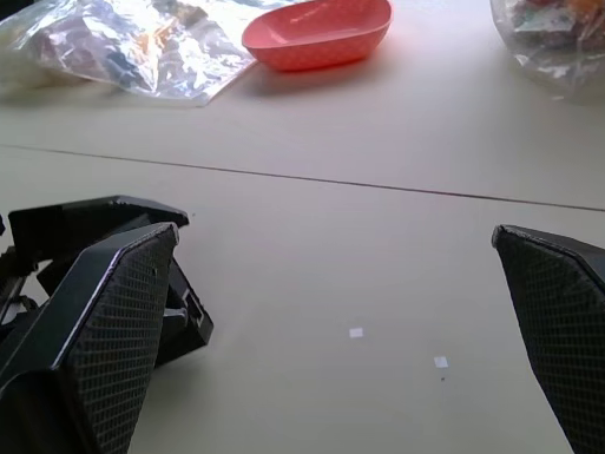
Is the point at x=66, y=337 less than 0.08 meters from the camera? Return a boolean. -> true
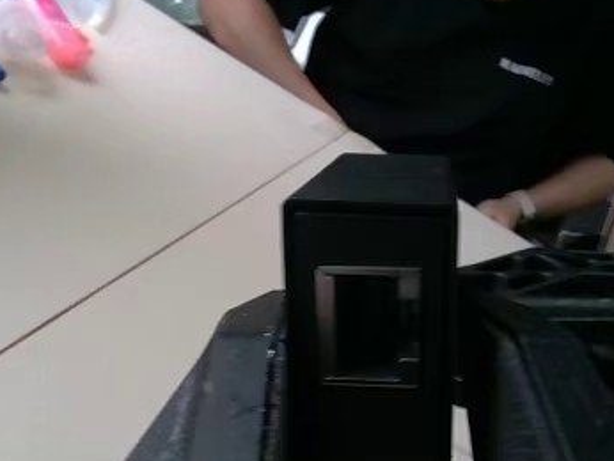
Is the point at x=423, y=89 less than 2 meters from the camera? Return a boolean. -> true
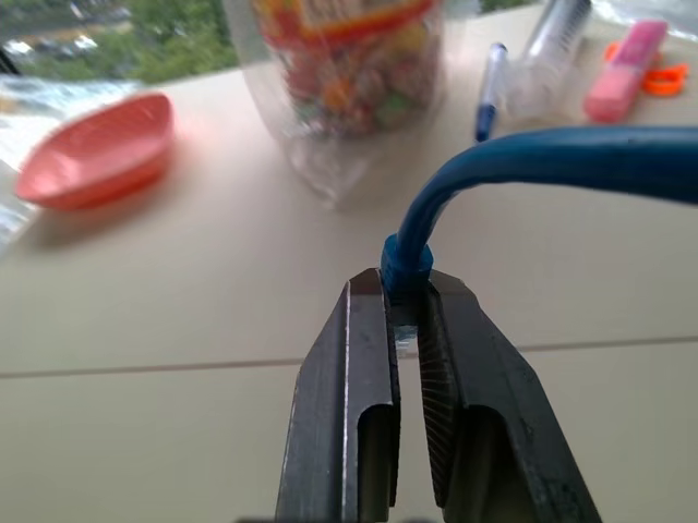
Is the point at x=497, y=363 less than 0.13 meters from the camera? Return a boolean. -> true
